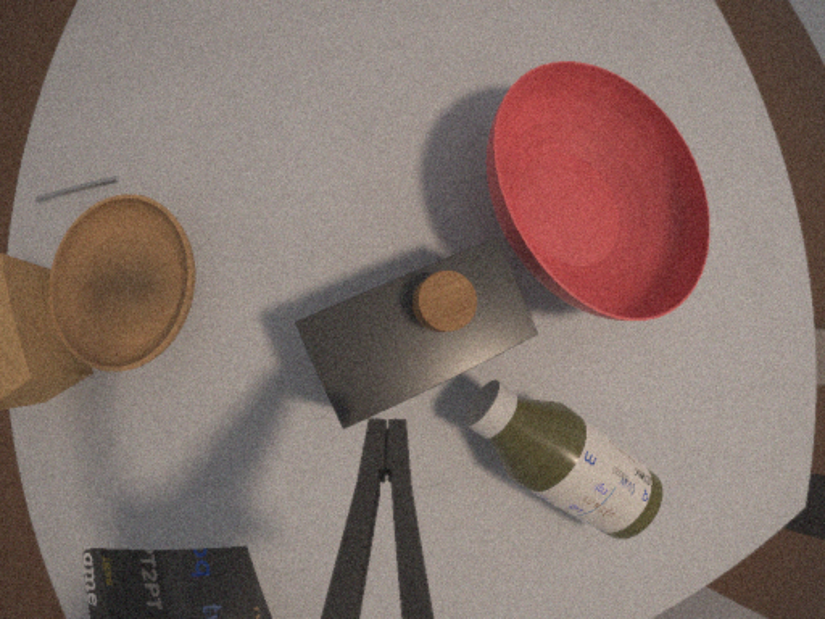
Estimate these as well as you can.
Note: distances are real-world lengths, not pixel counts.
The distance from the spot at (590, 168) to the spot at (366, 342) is 21.5 cm.
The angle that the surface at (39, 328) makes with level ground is 90 degrees.
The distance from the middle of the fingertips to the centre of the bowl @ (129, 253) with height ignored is 15.7 cm.
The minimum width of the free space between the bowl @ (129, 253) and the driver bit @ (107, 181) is 2.8 cm.
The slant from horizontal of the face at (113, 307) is 0 degrees.
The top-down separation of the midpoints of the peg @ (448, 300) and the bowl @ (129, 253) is 17.4 cm.
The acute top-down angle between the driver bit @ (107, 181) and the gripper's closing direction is 7 degrees.
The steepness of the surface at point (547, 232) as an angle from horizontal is 0 degrees.
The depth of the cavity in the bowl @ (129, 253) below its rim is 2.0 cm.
